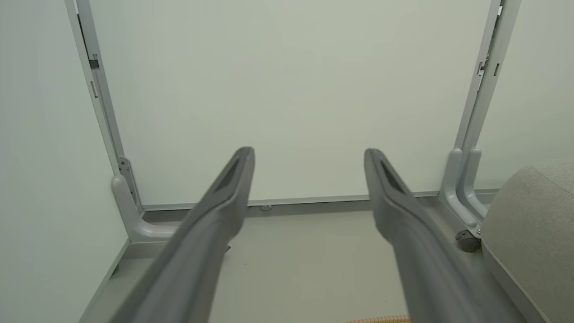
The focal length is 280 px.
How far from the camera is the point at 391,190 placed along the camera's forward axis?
0.08m

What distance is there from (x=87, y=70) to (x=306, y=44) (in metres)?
0.46

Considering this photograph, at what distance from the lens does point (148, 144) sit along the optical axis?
0.74 metres

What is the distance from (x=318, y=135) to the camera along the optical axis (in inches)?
30.02

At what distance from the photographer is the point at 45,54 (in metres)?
0.43

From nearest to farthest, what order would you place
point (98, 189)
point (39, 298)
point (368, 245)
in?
point (39, 298), point (98, 189), point (368, 245)

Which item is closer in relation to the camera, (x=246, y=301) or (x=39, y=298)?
(x=39, y=298)

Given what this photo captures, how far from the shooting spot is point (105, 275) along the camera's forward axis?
609 mm

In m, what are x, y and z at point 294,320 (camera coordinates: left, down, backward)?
(-0.018, 0.344, -0.614)

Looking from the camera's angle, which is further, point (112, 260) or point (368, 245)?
point (368, 245)

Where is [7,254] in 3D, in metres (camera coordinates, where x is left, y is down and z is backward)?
(0.379, 0.127, -0.377)

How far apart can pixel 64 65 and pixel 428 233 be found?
61.0cm

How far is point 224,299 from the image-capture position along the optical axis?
2.169 feet

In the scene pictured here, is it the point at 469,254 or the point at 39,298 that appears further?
the point at 469,254

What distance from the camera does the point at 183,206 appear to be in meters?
0.84

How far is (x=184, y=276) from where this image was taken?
63 mm

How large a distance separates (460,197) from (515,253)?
0.36 m

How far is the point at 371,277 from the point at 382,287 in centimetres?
3.6

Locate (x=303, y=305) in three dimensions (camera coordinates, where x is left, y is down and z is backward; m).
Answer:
(-0.038, 0.327, -0.642)

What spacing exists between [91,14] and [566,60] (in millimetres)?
1243

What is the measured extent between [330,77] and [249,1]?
0.26 metres

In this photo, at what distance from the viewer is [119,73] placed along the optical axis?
0.64 metres

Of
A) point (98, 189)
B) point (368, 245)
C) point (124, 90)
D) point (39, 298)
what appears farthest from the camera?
point (368, 245)
